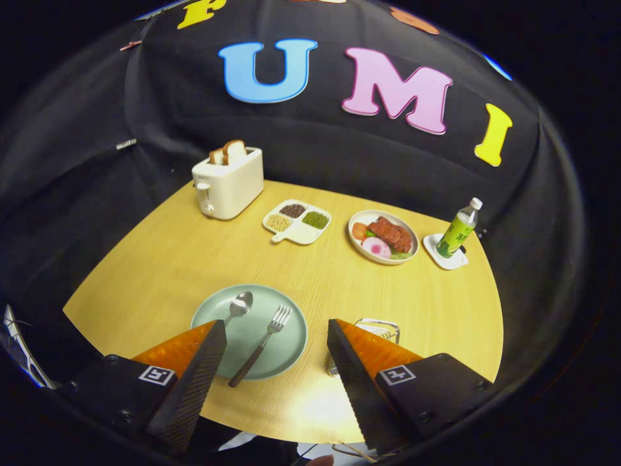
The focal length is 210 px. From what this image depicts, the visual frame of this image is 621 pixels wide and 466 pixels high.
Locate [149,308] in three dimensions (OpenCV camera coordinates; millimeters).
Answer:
(-327, 179, 319)

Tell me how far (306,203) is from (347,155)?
0.237 metres

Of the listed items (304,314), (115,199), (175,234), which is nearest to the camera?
(304,314)

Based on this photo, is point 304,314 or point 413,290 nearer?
point 304,314

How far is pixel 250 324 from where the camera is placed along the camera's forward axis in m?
0.337

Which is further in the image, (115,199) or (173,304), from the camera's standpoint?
(115,199)

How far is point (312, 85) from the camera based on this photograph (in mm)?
495

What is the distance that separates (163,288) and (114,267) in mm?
201

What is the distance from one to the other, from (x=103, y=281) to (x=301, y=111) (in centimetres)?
81.0

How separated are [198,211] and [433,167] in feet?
2.640

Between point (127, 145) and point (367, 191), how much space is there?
105.9cm

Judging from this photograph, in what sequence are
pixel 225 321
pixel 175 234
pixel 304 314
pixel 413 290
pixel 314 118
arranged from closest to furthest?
pixel 225 321, pixel 304 314, pixel 413 290, pixel 175 234, pixel 314 118

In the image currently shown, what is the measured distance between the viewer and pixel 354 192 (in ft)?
2.520

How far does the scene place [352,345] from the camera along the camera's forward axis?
0.104 meters

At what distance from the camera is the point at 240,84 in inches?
19.85

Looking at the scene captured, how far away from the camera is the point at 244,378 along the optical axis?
23.8cm

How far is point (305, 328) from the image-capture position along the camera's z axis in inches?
12.77

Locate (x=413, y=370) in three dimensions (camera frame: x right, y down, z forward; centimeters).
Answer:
(4.8, 6.6, 6.5)

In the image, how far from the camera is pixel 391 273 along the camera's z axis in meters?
0.480

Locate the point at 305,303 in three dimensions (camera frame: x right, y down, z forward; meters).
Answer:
(-0.007, 0.158, 0.394)

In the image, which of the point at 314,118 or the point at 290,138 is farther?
the point at 290,138

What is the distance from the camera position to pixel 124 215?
28.39 inches

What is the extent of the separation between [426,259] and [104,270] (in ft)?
2.939
